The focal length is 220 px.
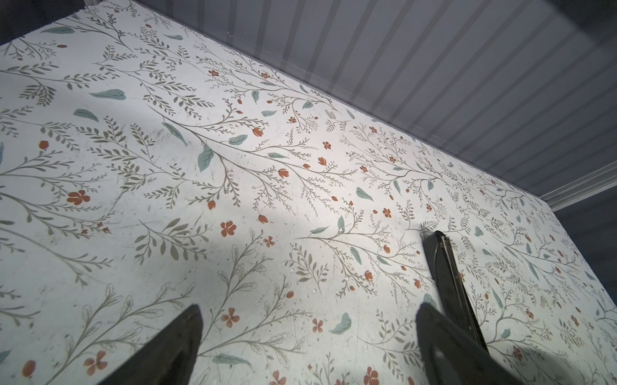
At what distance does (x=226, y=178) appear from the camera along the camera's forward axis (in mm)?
260

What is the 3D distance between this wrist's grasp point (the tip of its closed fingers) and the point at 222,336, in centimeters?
12.8

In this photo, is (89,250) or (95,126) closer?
(89,250)

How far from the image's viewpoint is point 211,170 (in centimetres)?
25.8

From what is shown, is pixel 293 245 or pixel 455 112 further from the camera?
pixel 455 112

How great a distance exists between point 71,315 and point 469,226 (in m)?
0.539

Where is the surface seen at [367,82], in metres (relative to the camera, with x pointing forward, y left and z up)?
(0.480, -0.131, 0.228)

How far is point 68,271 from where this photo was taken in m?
0.165

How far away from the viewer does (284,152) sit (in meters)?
0.321

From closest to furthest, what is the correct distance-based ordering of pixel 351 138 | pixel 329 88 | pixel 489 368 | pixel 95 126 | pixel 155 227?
pixel 489 368 < pixel 155 227 < pixel 95 126 < pixel 351 138 < pixel 329 88

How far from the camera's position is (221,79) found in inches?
13.85

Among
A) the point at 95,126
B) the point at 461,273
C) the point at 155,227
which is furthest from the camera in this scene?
the point at 461,273

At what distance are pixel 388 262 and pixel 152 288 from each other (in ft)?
0.860

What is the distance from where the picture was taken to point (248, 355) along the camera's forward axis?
18.1 cm

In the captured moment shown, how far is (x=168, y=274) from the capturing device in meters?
0.188

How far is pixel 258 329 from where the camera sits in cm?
19.3

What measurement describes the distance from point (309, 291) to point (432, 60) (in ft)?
1.548

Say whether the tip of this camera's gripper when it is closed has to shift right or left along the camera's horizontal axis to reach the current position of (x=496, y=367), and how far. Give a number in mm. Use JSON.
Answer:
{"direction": "right", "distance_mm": 55}

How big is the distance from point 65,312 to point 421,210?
435 mm

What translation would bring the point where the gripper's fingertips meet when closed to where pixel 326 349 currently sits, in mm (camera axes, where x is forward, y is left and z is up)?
(112, -17, -89)

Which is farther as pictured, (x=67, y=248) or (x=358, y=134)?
(x=358, y=134)

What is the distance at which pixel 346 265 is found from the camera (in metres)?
0.263

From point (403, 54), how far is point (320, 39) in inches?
6.59

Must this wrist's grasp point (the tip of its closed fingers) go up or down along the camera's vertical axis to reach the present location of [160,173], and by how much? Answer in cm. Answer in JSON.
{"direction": "up", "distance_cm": 7.0}

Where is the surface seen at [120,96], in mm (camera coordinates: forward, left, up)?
(262, 228, 109)

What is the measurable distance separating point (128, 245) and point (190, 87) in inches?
8.94

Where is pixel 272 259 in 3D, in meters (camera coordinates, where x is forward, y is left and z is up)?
(0.231, 0.039, -0.066)
